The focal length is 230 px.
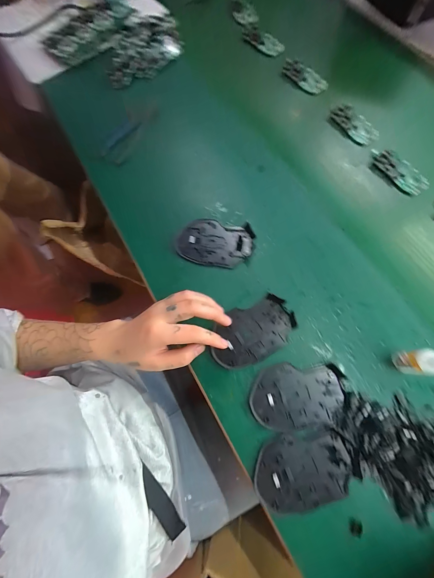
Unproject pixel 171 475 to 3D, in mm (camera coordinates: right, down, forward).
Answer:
(-63, 256, 319)

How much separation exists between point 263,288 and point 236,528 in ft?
1.472

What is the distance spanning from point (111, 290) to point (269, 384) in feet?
3.177

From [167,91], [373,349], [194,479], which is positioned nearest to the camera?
[373,349]

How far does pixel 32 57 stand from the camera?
522 mm

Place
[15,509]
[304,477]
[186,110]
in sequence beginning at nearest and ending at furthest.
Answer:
[15,509] < [304,477] < [186,110]

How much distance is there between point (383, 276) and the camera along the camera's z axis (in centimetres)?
33.9

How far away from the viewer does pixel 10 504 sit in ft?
0.523

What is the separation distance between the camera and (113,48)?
49.5 cm

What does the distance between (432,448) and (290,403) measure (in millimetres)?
151

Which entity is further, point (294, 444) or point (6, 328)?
point (6, 328)

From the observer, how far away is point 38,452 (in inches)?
7.58

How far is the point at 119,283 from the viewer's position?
3.498ft

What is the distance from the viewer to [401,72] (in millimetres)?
533

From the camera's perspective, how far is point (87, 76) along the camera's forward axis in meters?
0.504

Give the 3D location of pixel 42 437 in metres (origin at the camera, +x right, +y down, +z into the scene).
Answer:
(-0.152, 0.129, 0.203)

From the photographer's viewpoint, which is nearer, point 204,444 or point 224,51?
point 204,444

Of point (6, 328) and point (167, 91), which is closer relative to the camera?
point (6, 328)

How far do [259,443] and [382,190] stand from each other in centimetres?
42.6

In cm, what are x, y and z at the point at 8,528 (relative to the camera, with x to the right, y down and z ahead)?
(-13.7, 15.8, 15.3)

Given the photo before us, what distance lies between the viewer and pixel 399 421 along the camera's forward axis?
27.0 cm

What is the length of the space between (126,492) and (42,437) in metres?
0.137

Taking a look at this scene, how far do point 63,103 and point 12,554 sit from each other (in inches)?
31.18
